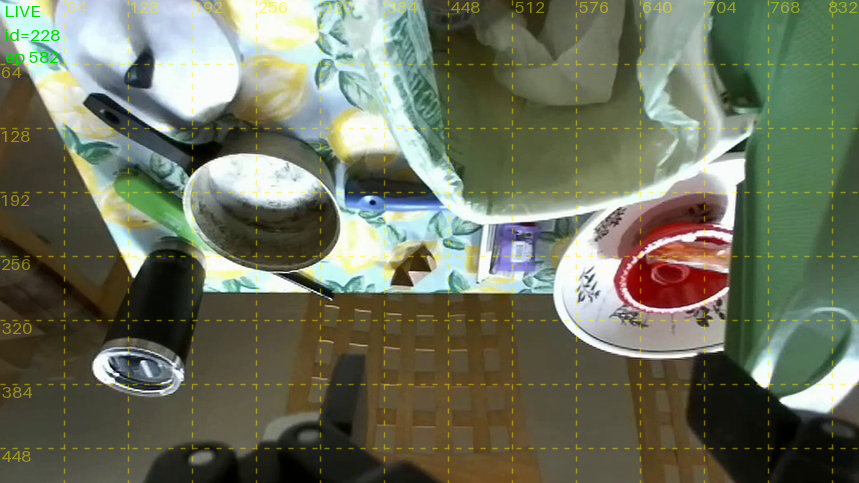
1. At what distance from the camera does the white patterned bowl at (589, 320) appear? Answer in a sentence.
It's roughly 31 inches from the lens.
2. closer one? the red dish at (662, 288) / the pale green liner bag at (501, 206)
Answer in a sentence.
The pale green liner bag is in front.
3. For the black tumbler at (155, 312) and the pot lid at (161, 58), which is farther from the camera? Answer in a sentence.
The black tumbler is the more distant one.
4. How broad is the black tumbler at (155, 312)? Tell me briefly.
Close to 3 inches.
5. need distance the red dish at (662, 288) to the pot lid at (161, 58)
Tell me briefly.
roughly 24 inches
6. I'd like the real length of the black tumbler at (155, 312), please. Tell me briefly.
Somewhere around 7 inches.
